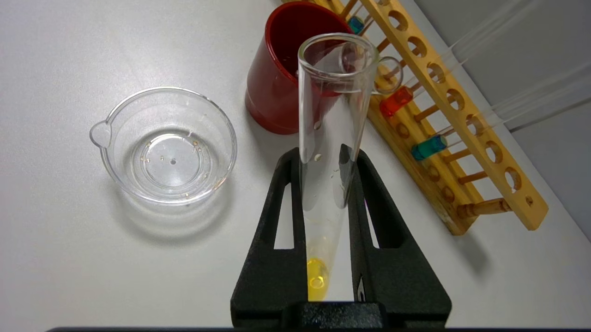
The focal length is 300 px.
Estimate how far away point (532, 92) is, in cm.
39.9
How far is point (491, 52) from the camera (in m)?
0.411
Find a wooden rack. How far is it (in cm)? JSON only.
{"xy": [444, 182], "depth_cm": 33.9}
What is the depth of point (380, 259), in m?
0.113
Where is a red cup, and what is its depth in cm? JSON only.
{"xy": [300, 20], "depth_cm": 23.9}
